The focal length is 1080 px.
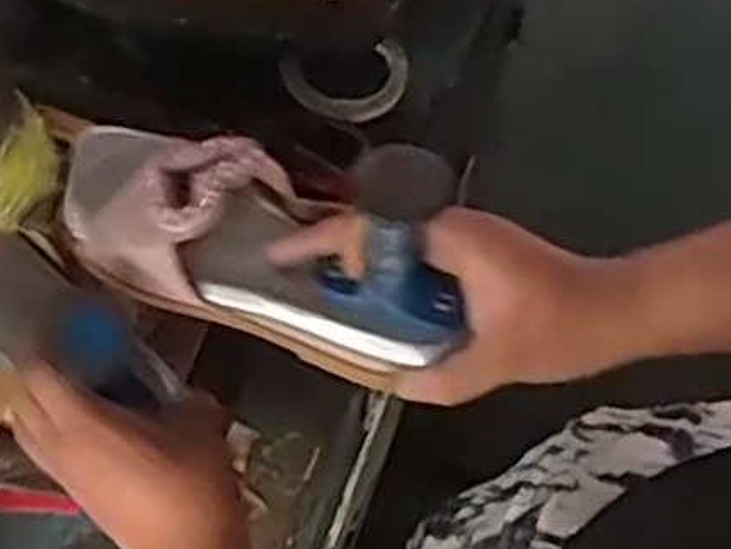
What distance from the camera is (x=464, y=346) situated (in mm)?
512

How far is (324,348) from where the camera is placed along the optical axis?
0.53 meters

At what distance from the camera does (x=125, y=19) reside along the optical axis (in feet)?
2.48

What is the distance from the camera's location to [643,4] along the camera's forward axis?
6.763ft

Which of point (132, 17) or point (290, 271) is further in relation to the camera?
point (132, 17)

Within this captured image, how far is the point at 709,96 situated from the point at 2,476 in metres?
1.85

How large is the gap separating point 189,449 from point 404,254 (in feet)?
0.49

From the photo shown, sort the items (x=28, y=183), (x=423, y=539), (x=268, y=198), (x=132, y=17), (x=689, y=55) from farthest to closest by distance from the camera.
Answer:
1. (x=689, y=55)
2. (x=423, y=539)
3. (x=132, y=17)
4. (x=268, y=198)
5. (x=28, y=183)

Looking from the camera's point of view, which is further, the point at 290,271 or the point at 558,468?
the point at 558,468

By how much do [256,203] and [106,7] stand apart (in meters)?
0.26

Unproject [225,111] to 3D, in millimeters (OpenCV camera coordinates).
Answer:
(-111, -130, 851)

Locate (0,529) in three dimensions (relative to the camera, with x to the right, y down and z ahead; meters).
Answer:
(-0.257, 0.180, 0.746)

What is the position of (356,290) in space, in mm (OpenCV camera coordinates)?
(-4, 8, 517)

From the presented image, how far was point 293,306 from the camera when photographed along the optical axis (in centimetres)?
53.4

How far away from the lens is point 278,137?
33.63 inches

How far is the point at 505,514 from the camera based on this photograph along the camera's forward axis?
0.82 m

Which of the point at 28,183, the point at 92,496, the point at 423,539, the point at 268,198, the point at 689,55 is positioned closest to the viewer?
the point at 28,183

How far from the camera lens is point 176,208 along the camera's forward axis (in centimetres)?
54.1

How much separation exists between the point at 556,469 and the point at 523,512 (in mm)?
39

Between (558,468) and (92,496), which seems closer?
(92,496)

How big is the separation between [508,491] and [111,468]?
40.7 centimetres

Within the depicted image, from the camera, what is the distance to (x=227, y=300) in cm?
53.6

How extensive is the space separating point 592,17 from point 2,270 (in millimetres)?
1735
